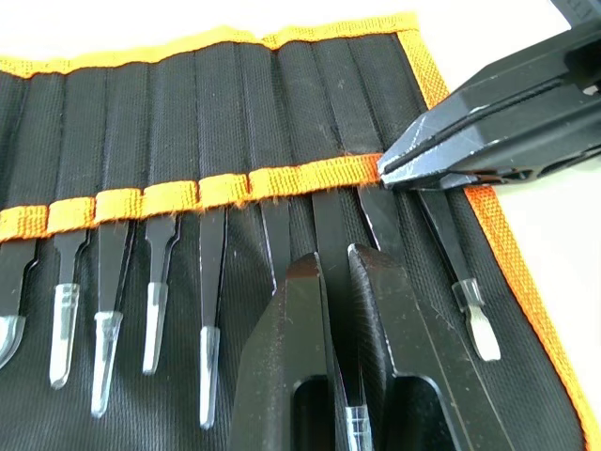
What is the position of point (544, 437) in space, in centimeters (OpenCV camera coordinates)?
(6.3, 5.5, 9.4)

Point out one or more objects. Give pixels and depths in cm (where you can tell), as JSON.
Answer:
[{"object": "orange band", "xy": [168, 196]}, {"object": "tweezers", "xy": [334, 246], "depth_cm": 10.5}]

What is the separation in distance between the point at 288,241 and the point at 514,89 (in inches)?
2.89

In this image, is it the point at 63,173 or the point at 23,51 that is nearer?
the point at 63,173

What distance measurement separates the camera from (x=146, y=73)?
0.140 metres

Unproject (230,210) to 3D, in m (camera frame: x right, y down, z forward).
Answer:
(-0.022, -0.005, 0.116)

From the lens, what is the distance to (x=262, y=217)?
0.115 meters

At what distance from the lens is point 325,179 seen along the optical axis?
0.390 ft

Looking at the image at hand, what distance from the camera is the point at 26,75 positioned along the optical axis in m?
0.140

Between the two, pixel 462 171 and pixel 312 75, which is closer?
pixel 462 171

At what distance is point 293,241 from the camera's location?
4.25 inches

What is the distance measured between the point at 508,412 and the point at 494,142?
0.071m

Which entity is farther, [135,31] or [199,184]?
[135,31]

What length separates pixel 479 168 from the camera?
10.1 centimetres

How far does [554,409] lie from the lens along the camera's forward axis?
3.82 inches

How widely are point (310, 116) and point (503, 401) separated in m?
0.106

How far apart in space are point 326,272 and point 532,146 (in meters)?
0.065

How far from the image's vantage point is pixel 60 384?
98 mm
